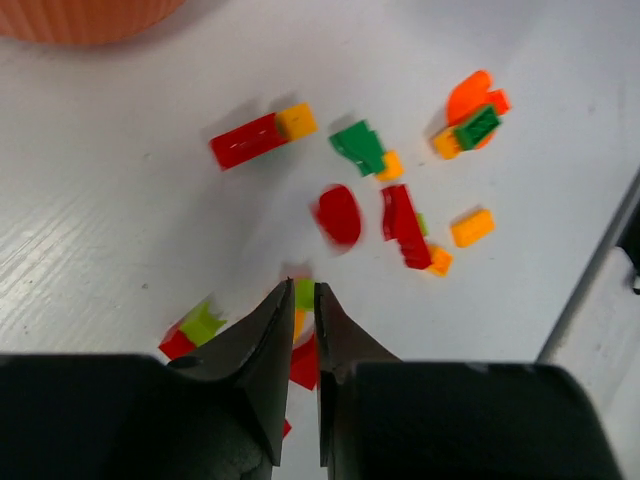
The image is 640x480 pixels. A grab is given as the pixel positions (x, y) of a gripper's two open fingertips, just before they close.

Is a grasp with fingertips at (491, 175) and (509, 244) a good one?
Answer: No

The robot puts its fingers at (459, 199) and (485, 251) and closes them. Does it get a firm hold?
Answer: Yes

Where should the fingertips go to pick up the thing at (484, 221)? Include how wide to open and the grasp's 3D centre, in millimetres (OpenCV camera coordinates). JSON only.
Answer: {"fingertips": [[461, 203], [477, 251]], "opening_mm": 38, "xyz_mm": [108, -10, 280]}

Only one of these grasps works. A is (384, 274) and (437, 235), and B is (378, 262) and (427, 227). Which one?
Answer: B

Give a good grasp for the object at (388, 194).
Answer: [[373, 243], [420, 217]]

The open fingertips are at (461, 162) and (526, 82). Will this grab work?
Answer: No

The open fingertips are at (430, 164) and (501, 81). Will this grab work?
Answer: Yes

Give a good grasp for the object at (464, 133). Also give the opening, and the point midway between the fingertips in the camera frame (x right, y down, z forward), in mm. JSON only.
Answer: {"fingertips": [[456, 94], [484, 143]], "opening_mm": 41, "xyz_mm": [105, -85, 269]}

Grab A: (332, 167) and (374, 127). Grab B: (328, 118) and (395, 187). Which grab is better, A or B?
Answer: A

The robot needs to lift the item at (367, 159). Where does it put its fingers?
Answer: [[344, 181], [380, 129]]

